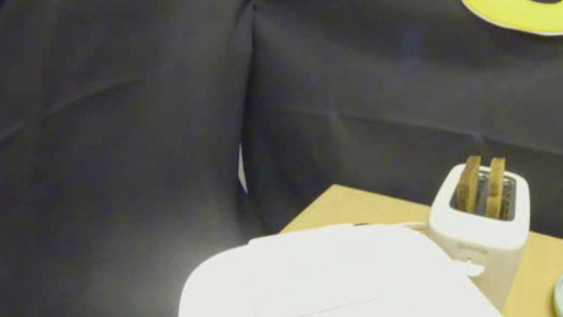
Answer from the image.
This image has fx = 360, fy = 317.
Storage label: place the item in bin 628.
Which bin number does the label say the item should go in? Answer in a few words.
Bin 628
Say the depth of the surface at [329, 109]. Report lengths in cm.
83.7 cm.
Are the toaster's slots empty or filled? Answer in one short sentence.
The toaster's slots are filled, with two slices sticking out of the top.
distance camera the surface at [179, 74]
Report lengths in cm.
Close to 79.6 cm.
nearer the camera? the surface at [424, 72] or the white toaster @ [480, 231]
The closer one is the white toaster @ [480, 231].
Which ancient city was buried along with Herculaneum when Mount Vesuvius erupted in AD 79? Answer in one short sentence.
The city of Pompeii was buried by that eruption.
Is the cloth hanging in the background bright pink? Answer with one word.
No
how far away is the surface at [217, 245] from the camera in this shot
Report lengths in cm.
Depth: 97.6 cm.
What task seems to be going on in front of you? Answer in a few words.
Making toast
